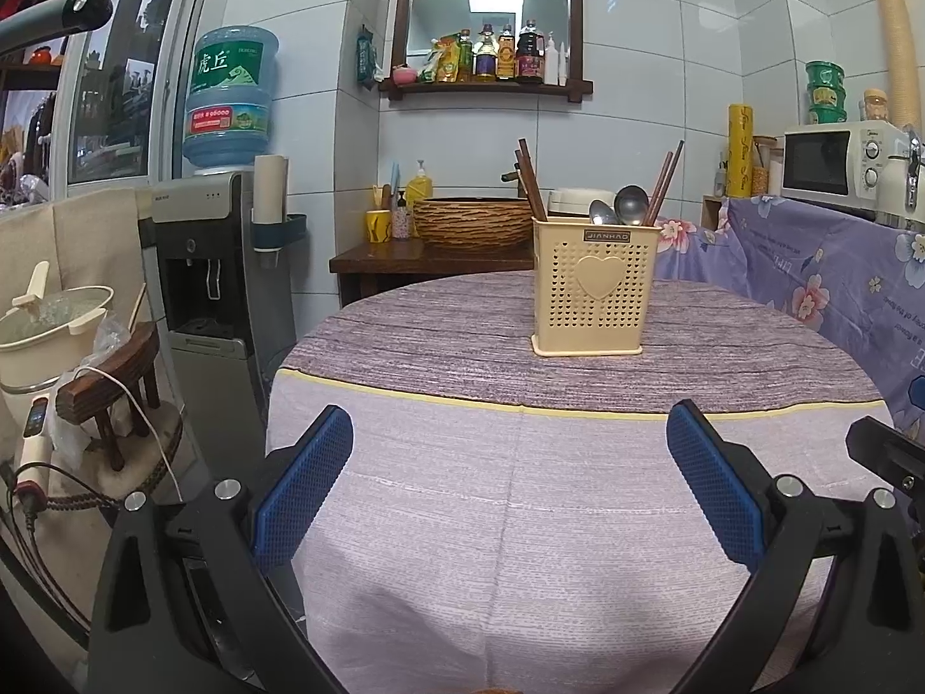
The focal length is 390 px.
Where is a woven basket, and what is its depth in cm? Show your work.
Location: (458, 221)
Edge pixels: (472, 197), (472, 248)
Size in the image = 248 - 197 = 51 px
Real size ≈ 13.6 cm
Depth = focal length × real size / size in the image = 390 × 13.6 / 51 = 104.0 cm
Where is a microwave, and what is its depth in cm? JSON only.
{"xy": [833, 163], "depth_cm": 78.1}
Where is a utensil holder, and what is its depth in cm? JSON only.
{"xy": [592, 272], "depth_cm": 42.3}
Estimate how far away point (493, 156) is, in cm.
137.0
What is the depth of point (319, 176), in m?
0.979
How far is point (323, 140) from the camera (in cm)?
95.2
